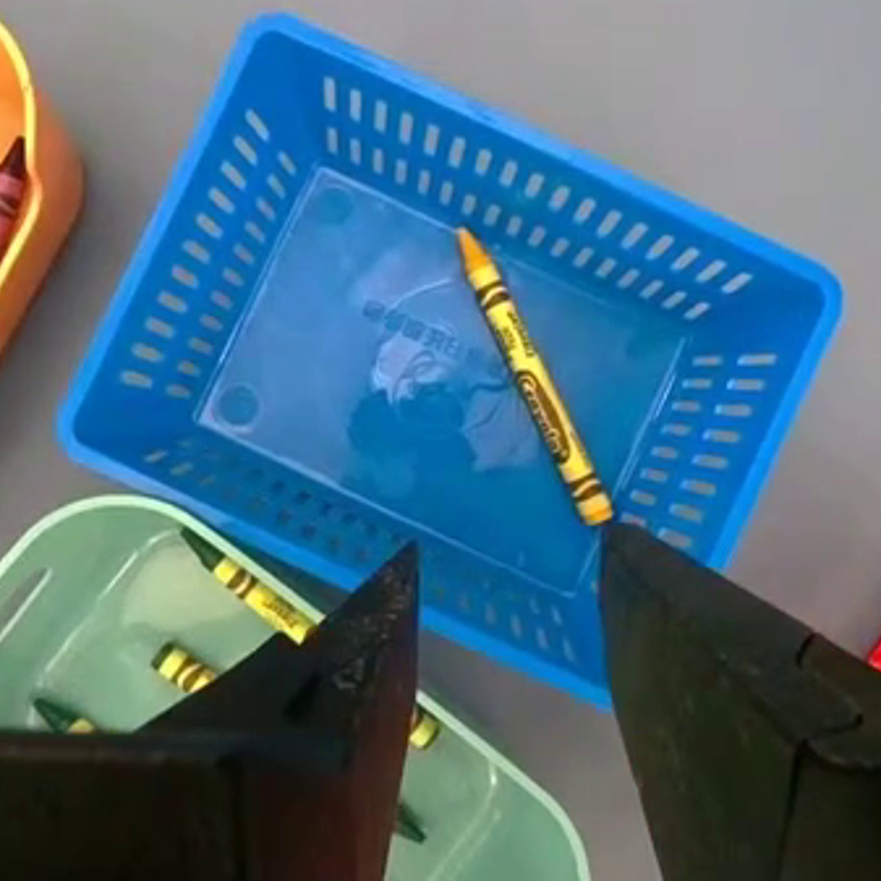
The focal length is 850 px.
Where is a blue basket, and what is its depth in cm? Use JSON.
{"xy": [714, 333], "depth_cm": 23.3}
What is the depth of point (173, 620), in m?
0.24
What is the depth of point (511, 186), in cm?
21.4
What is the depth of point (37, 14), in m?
0.25
